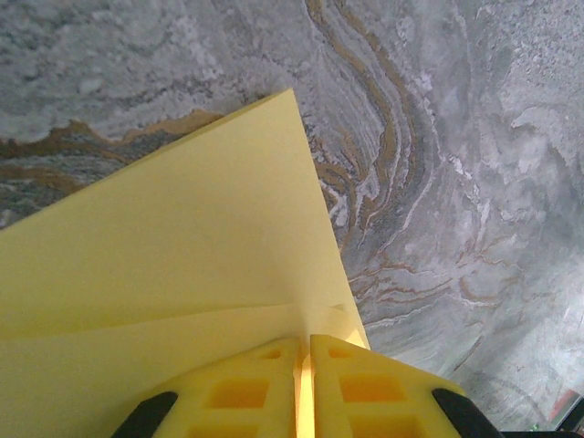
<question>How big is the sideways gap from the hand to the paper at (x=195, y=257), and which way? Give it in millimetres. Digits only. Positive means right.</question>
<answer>-20</answer>
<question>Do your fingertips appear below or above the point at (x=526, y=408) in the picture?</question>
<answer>above</answer>
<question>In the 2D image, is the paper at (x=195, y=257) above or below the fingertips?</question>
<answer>above</answer>
